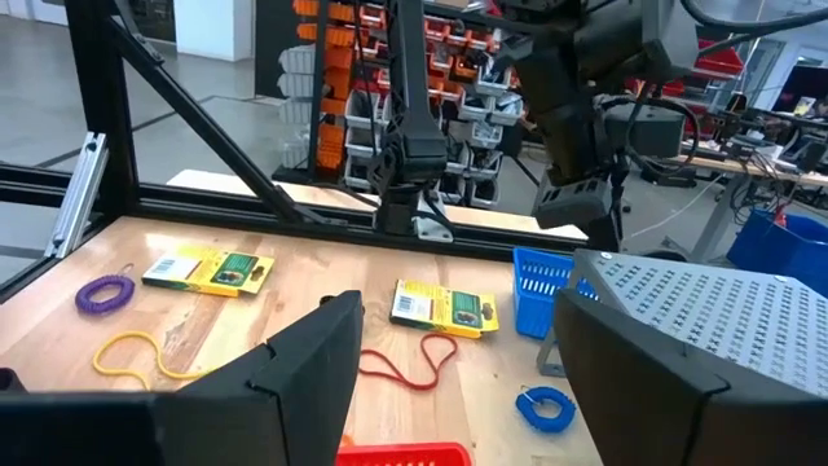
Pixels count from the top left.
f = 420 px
**lateral offset of the basket @ x=541, y=267 from the gripper fingers?
Options: 14.7 centimetres to the left | 14.7 centimetres to the right**
14.7 centimetres to the right

**How far is the basket @ x=541, y=267 in front of your fingers, counting only the gripper's forward direction?
Options: 38.5 centimetres | 19.3 centimetres**
38.5 centimetres

